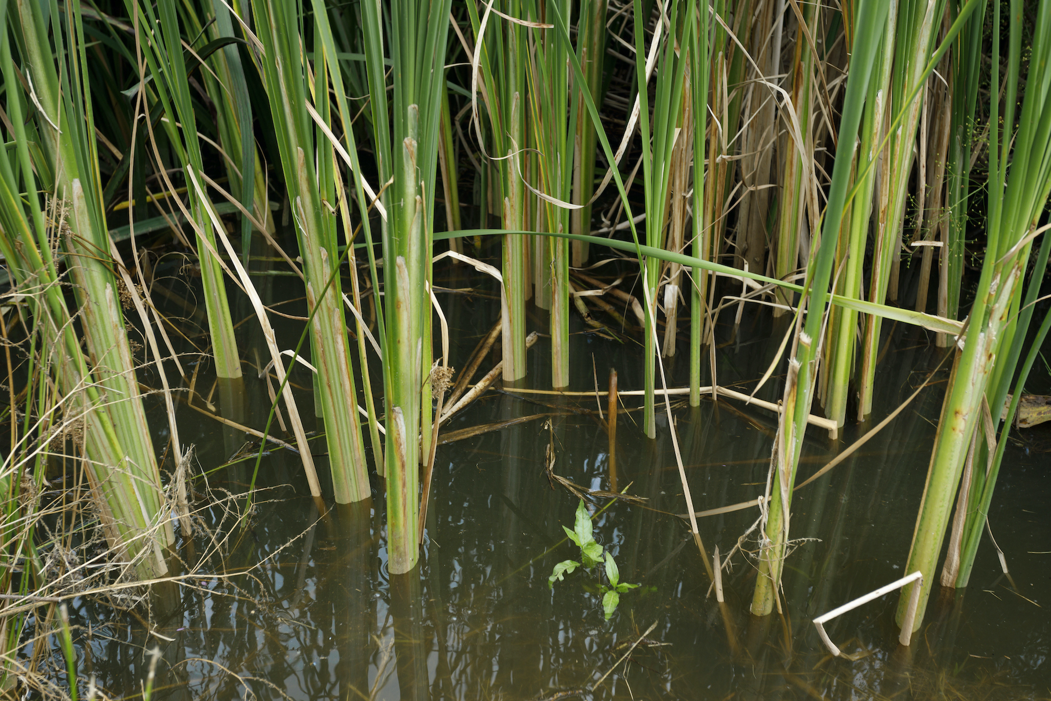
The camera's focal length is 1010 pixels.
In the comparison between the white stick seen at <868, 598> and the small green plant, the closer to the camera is the white stick.
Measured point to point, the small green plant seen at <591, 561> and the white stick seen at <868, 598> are 313mm apart.
